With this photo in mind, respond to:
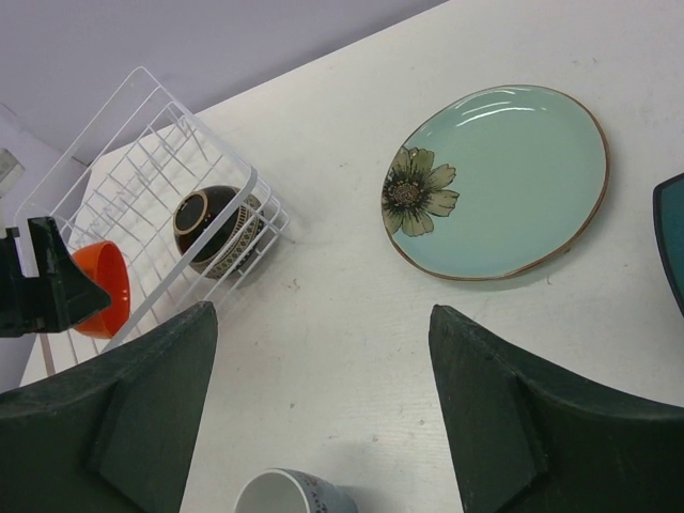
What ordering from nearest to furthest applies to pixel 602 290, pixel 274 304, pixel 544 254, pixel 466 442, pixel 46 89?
pixel 466 442
pixel 602 290
pixel 544 254
pixel 274 304
pixel 46 89

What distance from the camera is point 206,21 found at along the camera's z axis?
2.041ft

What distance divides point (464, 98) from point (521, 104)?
0.178ft

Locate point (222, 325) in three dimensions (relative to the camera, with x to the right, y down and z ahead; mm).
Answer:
(-138, 80, 536)

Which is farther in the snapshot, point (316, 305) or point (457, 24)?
point (457, 24)

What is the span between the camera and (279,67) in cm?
68.7

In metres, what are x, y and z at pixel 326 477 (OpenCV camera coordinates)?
(-0.013, 0.190, 0.397)

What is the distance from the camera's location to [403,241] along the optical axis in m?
0.438

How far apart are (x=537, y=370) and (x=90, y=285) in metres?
0.441

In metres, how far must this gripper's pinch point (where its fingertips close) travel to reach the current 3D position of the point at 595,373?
0.266

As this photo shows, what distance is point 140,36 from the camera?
64.9 cm

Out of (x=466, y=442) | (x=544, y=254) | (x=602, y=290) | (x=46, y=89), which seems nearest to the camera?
(x=466, y=442)

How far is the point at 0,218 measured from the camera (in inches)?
14.56

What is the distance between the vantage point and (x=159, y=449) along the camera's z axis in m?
0.098

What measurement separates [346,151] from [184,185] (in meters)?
0.285

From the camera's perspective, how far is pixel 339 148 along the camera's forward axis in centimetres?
56.0

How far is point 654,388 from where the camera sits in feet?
1.011

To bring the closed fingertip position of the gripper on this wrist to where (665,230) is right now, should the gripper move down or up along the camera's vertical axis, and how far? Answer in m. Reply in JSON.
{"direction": "up", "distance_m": 0.036}

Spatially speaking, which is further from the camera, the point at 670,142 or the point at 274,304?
the point at 274,304

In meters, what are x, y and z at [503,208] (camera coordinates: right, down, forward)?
(0.143, -0.042, 0.413)

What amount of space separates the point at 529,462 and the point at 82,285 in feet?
1.442

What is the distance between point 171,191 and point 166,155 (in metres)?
0.092

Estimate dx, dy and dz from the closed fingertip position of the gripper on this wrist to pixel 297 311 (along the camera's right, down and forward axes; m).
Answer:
(-0.040, 0.040, 0.340)

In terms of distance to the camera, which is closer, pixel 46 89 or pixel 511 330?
pixel 511 330

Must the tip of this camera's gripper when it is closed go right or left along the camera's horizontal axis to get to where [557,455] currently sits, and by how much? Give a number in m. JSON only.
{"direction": "right", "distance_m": 0.038}

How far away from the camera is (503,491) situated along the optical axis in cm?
8.8

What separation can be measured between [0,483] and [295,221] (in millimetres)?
497
